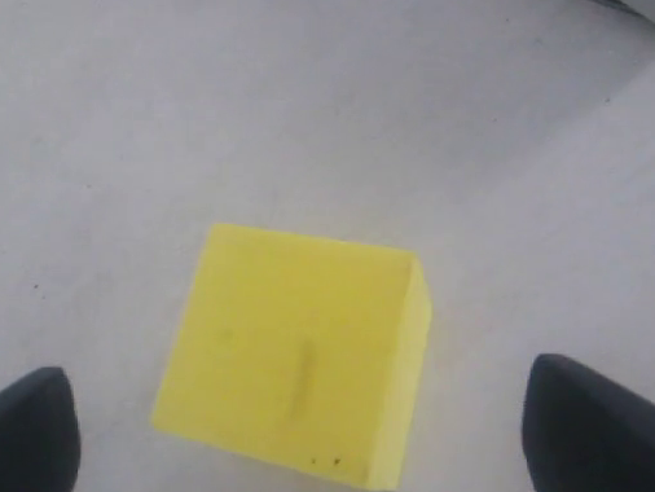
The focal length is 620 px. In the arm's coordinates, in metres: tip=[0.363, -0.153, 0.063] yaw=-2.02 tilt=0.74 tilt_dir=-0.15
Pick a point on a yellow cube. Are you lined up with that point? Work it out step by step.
Yellow cube: at (294, 368)
Going straight down, the gripper lands at: (317, 439)
Error right in the picture ≈ -0.006 m
Error up in the picture ≈ 0.017 m
Picture right, in the arm's axes = (cos(yaw), sin(yaw)) = (cos(-2.02), sin(-2.02)) = (-0.434, -0.901)
Picture up, in the arm's axes = (-sin(yaw), cos(yaw)) = (0.901, -0.434)
Move = error right × picture right + error up × picture up = -0.006 × (-0.434, -0.901) + 0.017 × (0.901, -0.434) = (0.018, -0.002) m
Target = tip + move = (0.363, -0.153) + (0.018, -0.002) = (0.381, -0.155) m
Distance to move = √(0.018² + (-0.002)²) = 0.018 m
Lined up (within 0.02 m)? 0.018 < 0.02, so yes
